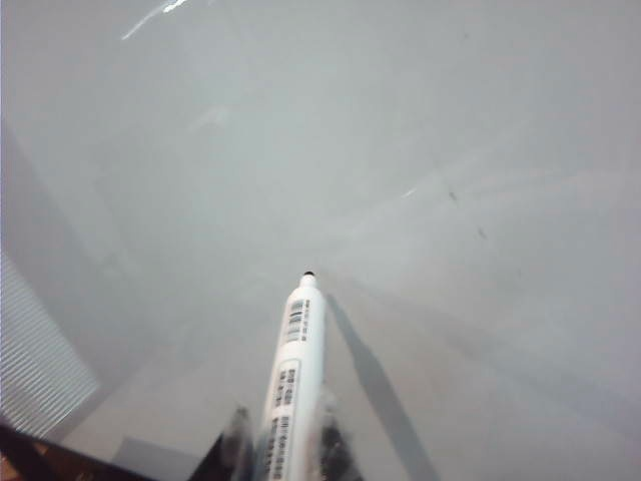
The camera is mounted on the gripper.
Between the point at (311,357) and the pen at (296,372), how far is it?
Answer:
0.8 cm
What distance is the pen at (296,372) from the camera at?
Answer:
11.3 cm
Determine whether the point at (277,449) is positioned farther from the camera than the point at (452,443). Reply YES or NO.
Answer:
NO
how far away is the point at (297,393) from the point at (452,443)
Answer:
13.3 cm
